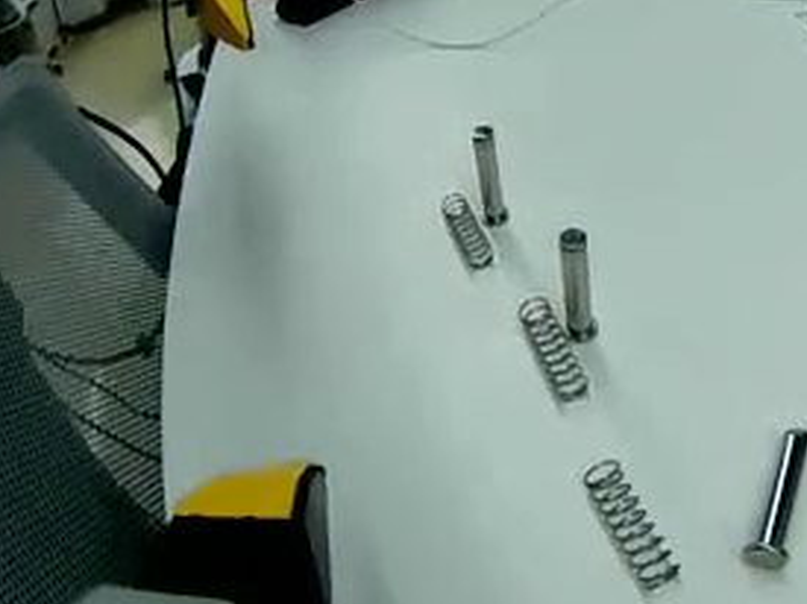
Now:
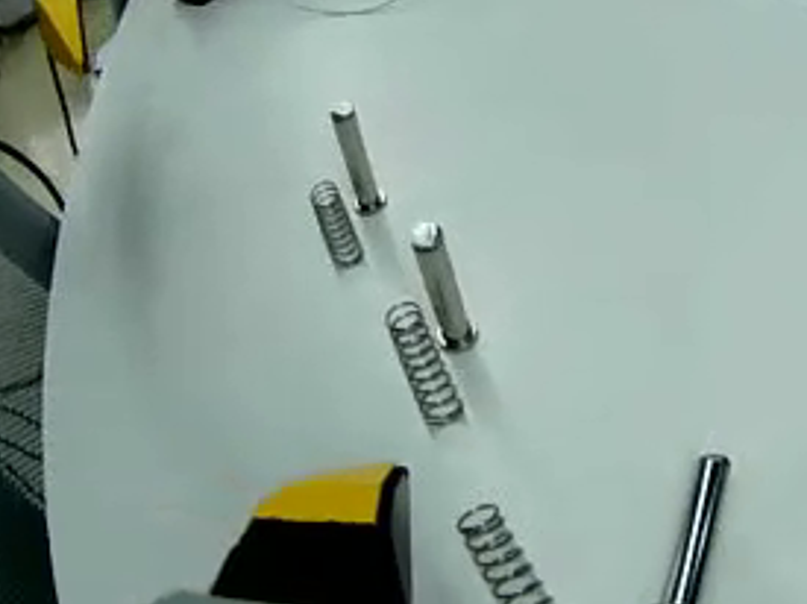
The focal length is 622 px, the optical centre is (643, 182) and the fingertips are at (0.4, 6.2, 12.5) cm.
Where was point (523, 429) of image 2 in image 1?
[639, 405]
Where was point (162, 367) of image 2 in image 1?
[290, 352]
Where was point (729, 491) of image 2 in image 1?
out of view
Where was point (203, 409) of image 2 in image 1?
[337, 383]
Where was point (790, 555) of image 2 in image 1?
out of view
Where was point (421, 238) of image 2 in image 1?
[567, 241]
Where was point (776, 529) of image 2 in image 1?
out of view
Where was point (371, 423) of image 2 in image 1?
[500, 402]
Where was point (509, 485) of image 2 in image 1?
[627, 448]
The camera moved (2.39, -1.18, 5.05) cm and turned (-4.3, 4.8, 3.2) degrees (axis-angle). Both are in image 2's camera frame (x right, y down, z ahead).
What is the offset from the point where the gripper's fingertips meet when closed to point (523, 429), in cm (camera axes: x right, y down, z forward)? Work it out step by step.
Match in image 1: (639, 405)
Lens distortion: too large to triangulate
Depth by eye ≈ 20.2 cm
Right of the camera ≈ -4.2 cm
Down from the camera ≈ 8.6 cm
Offset = (right, down, depth) - fingertips = (-4.2, 8.6, 20.2) - (0.4, 6.2, 12.5) = (-4.6, 2.4, 7.7) cm
Would closing now pinch that exact spot? no
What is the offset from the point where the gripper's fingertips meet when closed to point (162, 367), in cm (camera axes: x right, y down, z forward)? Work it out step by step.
Match in image 1: (290, 352)
Lens distortion: too large to triangulate
Depth by eye ≈ 20.3 cm
Right of the camera ≈ -21.1 cm
Down from the camera ≈ 8.2 cm
Offset = (right, down, depth) - fingertips = (-21.1, 8.2, 20.3) - (0.4, 6.2, 12.5) = (-21.5, 2.0, 7.8) cm
Would closing now pinch that exact spot? no
